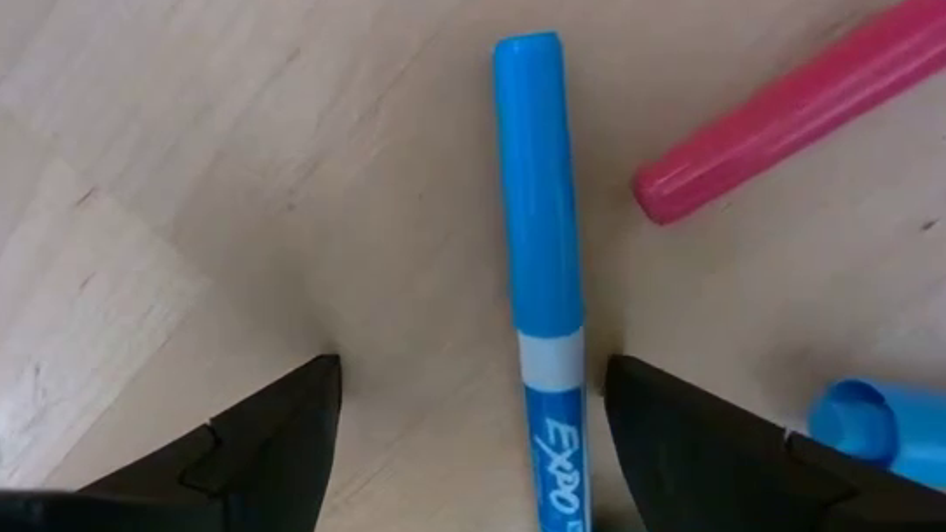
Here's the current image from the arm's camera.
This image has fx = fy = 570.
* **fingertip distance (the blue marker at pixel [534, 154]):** 5 centimeters
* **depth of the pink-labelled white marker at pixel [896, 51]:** 8 centimeters
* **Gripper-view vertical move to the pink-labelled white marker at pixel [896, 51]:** Up
